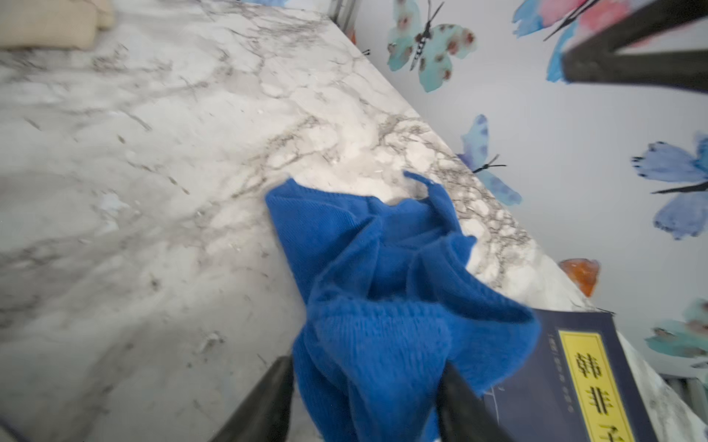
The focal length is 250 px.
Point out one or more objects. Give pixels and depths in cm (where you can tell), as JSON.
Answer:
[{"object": "yellow label", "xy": [578, 381], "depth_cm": 19.3}, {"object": "cloth", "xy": [382, 290]}]

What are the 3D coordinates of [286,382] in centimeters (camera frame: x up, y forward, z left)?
(-5.3, 9.0, 2.5)

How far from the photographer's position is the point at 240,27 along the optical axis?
0.851 ft

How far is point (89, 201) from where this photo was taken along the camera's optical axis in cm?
13.0

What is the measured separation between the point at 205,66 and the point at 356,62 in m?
0.19

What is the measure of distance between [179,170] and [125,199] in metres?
0.03

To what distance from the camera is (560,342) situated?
205 millimetres

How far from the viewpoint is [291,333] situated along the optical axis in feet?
0.46

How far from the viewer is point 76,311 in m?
0.11

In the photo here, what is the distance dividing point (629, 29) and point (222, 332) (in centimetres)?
21.1

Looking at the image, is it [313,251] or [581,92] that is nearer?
[313,251]

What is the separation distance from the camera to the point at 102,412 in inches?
3.87

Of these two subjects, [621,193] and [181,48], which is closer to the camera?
[181,48]

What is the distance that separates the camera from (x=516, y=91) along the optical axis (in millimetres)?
328

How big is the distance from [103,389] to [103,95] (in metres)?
0.16

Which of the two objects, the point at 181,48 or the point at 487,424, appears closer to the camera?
the point at 487,424

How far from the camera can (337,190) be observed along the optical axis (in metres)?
0.21

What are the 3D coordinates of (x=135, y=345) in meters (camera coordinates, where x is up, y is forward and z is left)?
(-0.051, 0.112, 0.099)
